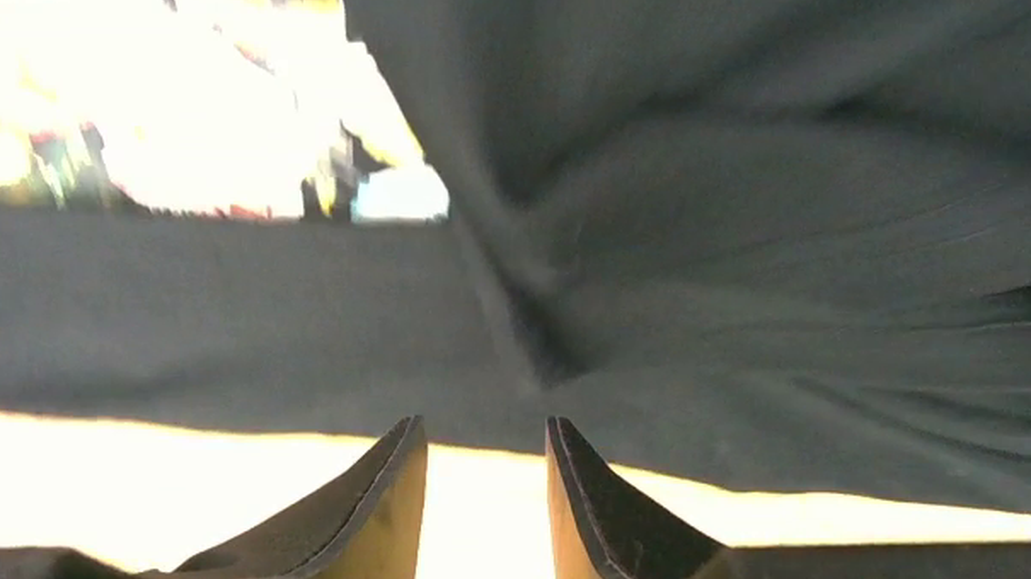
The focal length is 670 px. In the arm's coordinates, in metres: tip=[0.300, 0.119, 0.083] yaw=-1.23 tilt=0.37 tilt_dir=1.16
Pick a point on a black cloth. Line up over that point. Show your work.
Black cloth: at (742, 162)
Spot straight below the gripper: (549, 284)
Error right in the image ≈ 0.048 m
Error up in the image ≈ 0.042 m
Image right, in the arm's axes = (cos(yaw), sin(yaw)) = (cos(-1.23), sin(-1.23)) = (0.334, -0.942)
Image up, in the arm's axes = (-sin(yaw), cos(yaw)) = (0.942, 0.334)
Move = error right * image right + error up * image up = 0.048 * (0.334, -0.942) + 0.042 * (0.942, 0.334) = (0.056, -0.031) m
New position = tip + move = (0.300, 0.119) + (0.056, -0.031) = (0.356, 0.088) m
Distance to move = sqrt(0.056^2 + (-0.031)^2) = 0.064 m
Already lined up (within 0.02 m)? 0.064 >= 0.02, so no
